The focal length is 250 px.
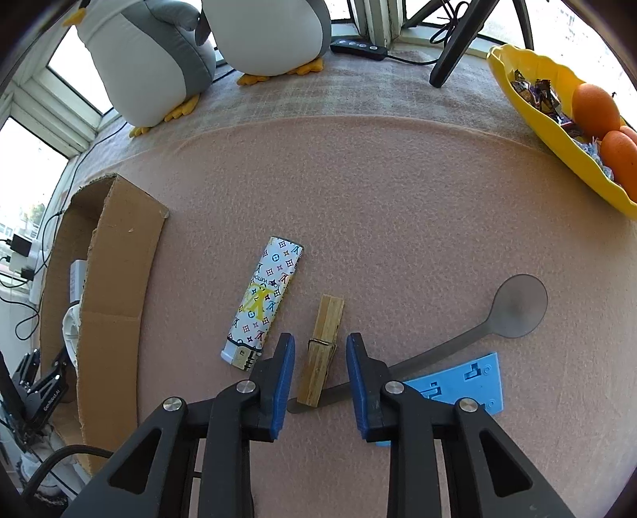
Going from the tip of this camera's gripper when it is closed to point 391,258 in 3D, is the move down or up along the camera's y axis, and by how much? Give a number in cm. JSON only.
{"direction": "up", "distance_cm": 4.7}

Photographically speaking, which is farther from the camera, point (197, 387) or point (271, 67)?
point (271, 67)

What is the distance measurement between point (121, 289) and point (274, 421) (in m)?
0.157

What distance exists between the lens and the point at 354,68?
190mm

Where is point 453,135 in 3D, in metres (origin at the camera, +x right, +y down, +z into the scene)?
(0.103, -0.109, 0.147)

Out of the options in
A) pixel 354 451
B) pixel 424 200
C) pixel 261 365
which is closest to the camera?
pixel 261 365

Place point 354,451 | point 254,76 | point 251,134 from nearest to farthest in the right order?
1. point 354,451
2. point 251,134
3. point 254,76

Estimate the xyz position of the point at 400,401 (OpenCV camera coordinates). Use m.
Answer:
(0.026, 0.041, 0.070)

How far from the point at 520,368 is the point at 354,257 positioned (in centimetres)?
12.7

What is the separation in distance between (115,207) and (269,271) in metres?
0.128

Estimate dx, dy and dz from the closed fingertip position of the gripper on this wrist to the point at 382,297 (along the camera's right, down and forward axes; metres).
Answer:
(0.033, -0.025, 0.004)

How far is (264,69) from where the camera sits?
0.629 ft

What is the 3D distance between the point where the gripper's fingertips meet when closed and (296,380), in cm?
2.8

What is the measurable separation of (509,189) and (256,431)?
201 mm

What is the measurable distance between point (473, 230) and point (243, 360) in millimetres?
159

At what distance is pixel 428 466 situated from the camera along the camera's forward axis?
1.71 inches

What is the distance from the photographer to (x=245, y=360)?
0.132 metres

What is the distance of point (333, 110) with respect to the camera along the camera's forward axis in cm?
17.7

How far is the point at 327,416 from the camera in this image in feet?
0.407

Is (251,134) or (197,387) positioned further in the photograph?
(251,134)

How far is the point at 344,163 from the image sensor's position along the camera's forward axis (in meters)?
0.159

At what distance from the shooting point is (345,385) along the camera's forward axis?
0.123 m

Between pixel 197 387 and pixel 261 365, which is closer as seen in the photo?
pixel 261 365

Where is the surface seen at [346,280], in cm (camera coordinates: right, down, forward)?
(1.5, 0.2, 14.0)

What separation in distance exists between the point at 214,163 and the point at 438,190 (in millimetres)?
183

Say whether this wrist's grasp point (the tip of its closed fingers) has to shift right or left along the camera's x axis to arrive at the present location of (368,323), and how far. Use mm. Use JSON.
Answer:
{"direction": "right", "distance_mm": 26}

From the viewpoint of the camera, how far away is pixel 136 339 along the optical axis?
0.156 m
